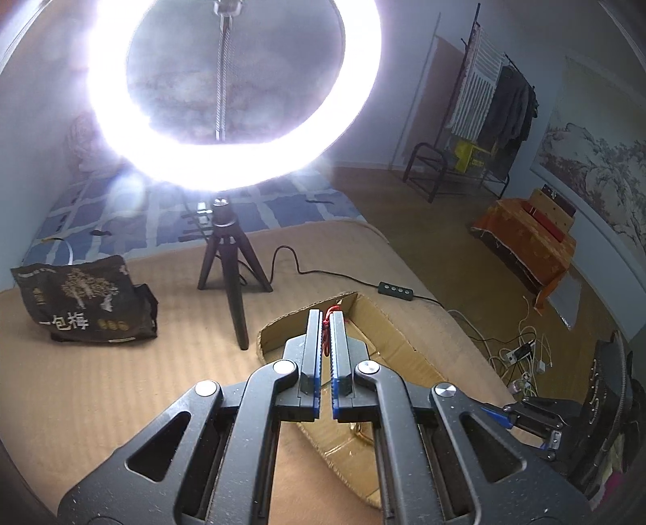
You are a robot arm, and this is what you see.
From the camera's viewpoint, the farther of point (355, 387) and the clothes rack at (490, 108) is the clothes rack at (490, 108).
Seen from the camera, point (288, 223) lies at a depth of 0.57 meters.
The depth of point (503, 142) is 1.51 meters.
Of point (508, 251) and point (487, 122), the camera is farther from point (487, 122).
